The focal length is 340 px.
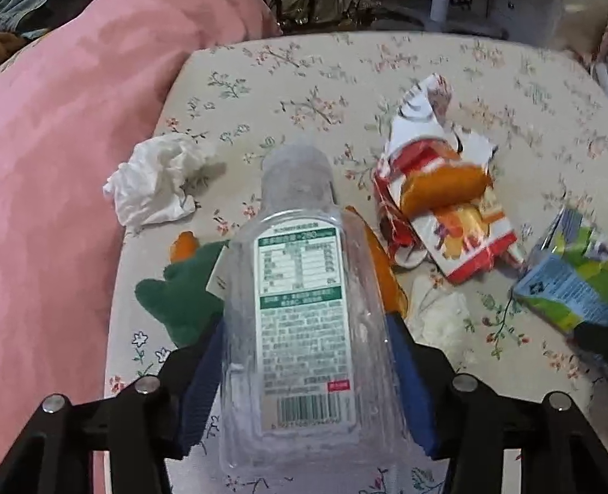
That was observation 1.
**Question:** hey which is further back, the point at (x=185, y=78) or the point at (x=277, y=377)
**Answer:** the point at (x=185, y=78)

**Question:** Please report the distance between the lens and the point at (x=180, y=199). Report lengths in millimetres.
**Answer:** 200 mm

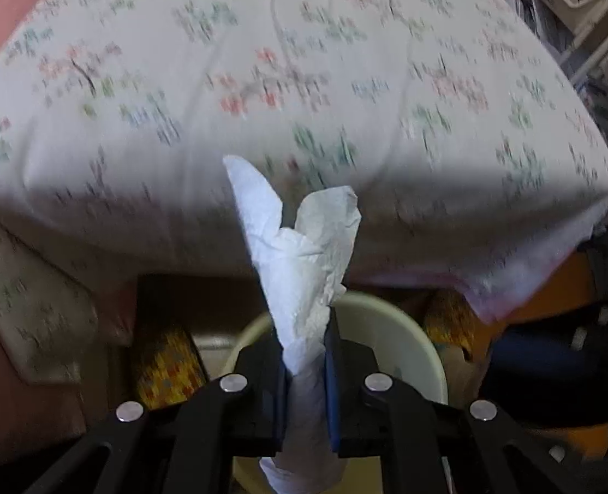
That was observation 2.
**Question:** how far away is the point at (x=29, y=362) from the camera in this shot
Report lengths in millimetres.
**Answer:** 173 mm

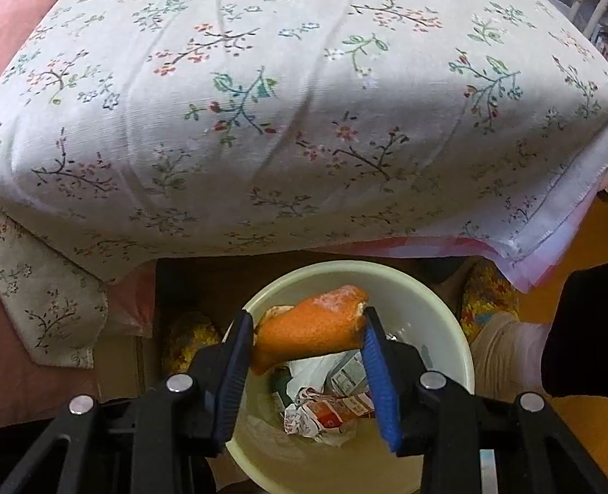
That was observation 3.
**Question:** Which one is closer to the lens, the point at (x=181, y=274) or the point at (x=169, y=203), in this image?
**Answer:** the point at (x=169, y=203)

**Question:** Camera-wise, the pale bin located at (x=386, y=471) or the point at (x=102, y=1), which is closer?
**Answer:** the point at (x=102, y=1)

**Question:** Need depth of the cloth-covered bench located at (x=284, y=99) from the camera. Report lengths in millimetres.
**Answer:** 138 mm

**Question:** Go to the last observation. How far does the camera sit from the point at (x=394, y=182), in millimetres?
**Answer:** 197 mm

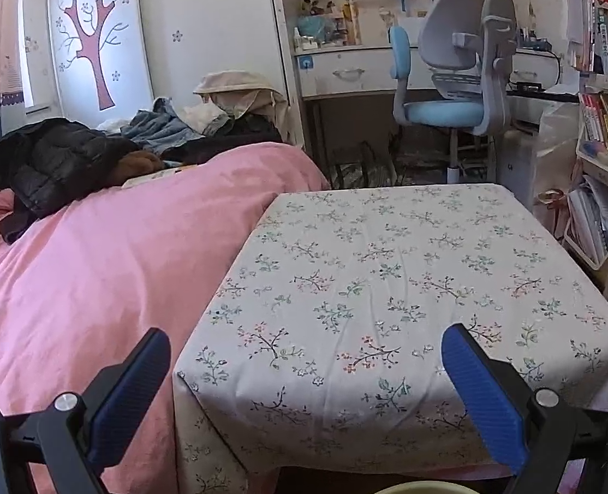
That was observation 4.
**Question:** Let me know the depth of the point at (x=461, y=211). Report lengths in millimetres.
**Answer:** 547 mm

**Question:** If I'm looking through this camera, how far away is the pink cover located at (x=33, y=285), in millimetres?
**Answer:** 403 mm

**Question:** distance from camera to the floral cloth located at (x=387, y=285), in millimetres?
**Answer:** 400 mm

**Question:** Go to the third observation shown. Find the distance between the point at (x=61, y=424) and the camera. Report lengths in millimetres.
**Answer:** 54 mm

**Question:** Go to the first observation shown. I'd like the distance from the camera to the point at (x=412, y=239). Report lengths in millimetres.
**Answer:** 174 mm

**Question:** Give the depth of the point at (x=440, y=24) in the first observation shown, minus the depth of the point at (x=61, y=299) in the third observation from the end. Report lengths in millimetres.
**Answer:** 546 mm

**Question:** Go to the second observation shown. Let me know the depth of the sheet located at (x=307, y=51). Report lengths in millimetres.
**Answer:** 161 mm

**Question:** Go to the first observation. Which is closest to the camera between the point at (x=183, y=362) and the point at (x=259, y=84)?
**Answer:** the point at (x=183, y=362)

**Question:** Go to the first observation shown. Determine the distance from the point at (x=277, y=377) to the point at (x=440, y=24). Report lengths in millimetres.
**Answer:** 1020 mm

